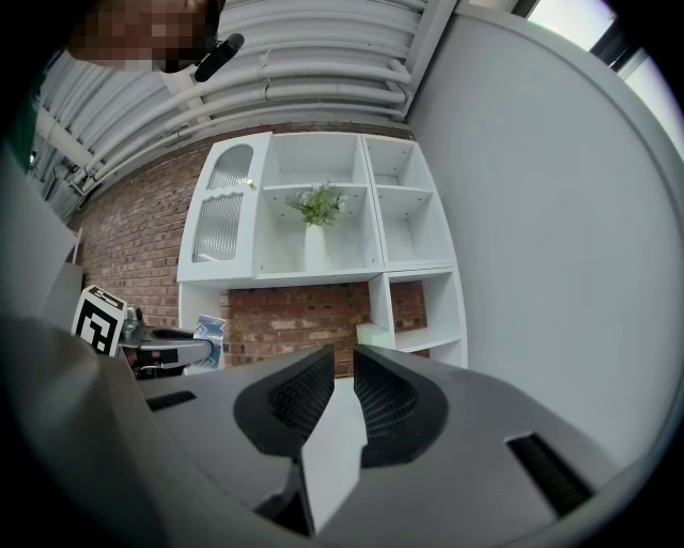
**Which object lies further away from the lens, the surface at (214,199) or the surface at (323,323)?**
The surface at (323,323).

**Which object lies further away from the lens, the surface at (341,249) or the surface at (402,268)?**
The surface at (341,249).

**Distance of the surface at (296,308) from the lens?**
75.6 centimetres.

